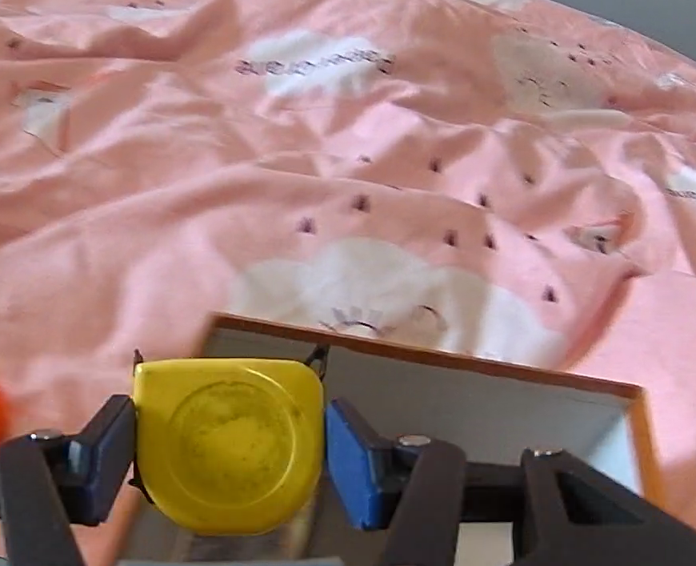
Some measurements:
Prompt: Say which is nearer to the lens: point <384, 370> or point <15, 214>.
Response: point <384, 370>

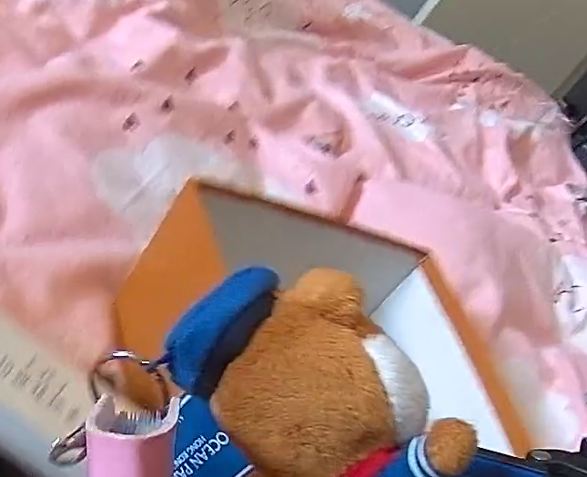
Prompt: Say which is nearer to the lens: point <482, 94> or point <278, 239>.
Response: point <278, 239>

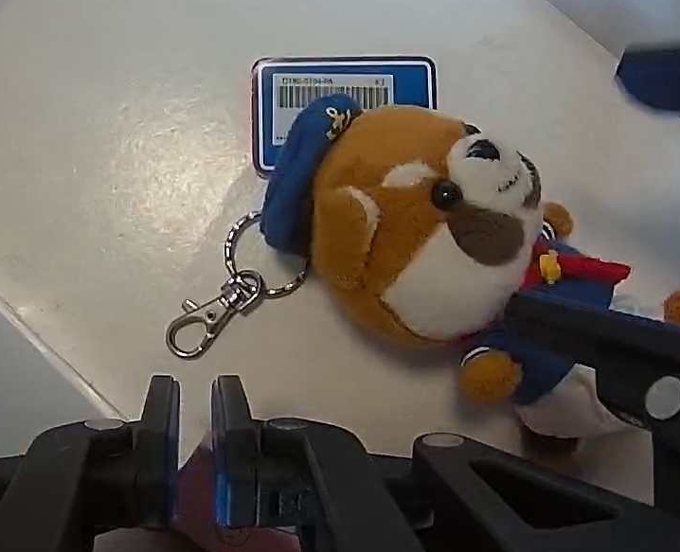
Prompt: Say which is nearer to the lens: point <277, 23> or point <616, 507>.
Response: point <616, 507>

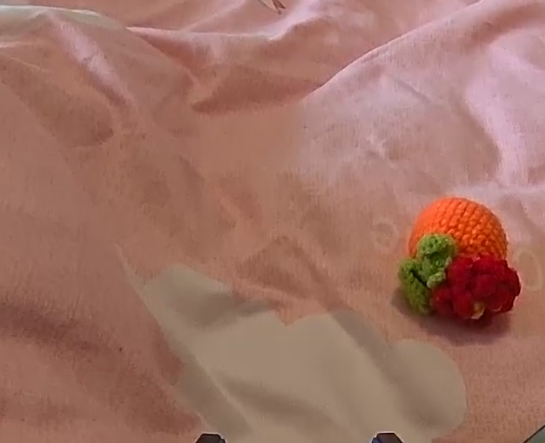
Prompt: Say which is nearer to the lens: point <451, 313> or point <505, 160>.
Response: point <451, 313>

